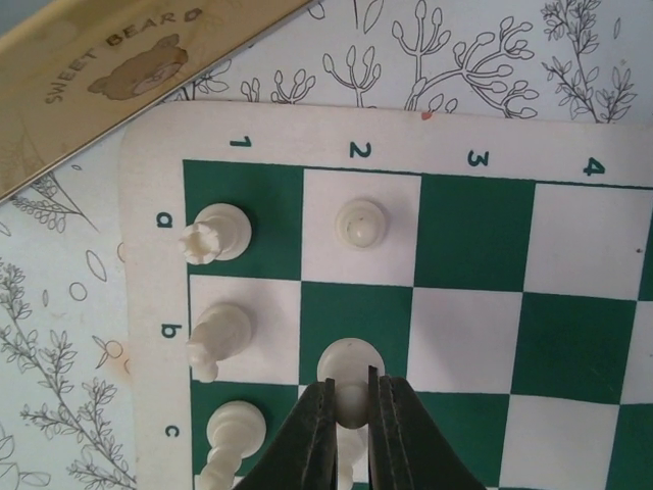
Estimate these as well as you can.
The spot at pixel (493, 424) sits 151 mm from the camera.
The depth of the spot at pixel (621, 368) is 145 mm.
The spot at pixel (458, 427) has a depth from the camera of 152 mm.
